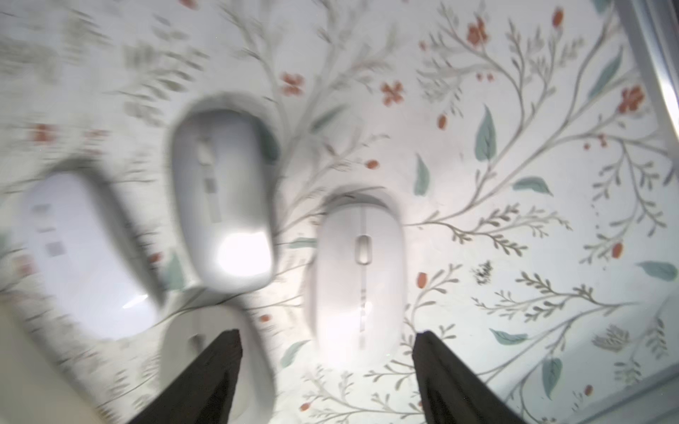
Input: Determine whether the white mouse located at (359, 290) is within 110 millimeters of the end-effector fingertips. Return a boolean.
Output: True
